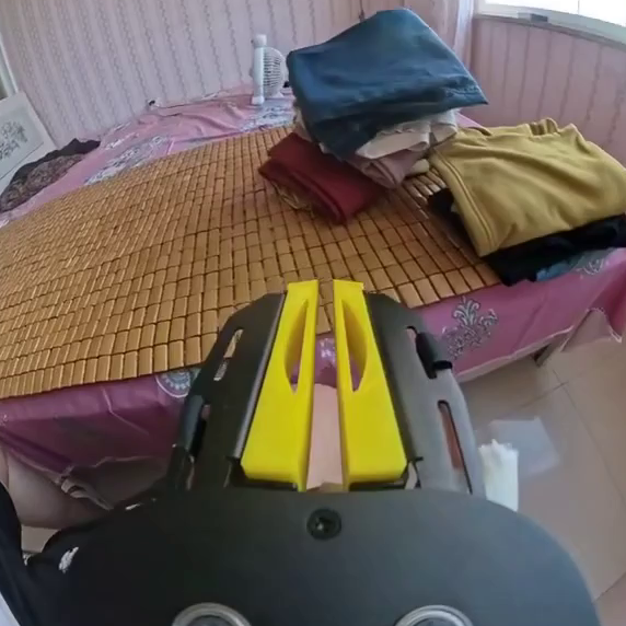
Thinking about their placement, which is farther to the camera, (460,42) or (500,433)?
(460,42)

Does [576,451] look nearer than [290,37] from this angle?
Yes

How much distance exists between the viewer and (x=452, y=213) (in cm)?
47.7

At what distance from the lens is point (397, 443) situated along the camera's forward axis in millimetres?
64

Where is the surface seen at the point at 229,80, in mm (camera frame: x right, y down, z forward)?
(-554, -1465, 1562)

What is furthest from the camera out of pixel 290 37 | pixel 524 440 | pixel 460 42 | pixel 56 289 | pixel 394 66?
pixel 290 37

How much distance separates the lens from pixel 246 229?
21.12 inches

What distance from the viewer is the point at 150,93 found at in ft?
4.93

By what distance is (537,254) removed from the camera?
1.184 ft

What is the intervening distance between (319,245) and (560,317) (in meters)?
0.47

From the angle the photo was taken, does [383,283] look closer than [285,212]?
Yes

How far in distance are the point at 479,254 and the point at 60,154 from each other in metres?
1.96

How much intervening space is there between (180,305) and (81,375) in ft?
0.61

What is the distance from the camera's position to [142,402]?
38.4 cm

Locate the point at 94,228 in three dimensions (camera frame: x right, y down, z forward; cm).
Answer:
(-56.1, -20.3, 64.9)

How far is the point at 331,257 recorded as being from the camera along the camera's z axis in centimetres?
46.0

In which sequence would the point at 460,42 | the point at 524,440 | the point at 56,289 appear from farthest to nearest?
the point at 460,42 > the point at 524,440 > the point at 56,289

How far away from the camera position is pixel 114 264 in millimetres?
533

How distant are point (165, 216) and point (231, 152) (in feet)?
1.08

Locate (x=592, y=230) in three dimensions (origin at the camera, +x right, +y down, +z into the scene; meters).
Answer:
(0.431, -0.117, 0.339)

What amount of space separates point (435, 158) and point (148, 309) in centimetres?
51.1

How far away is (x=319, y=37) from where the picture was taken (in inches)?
57.14

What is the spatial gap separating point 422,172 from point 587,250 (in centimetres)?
36.1
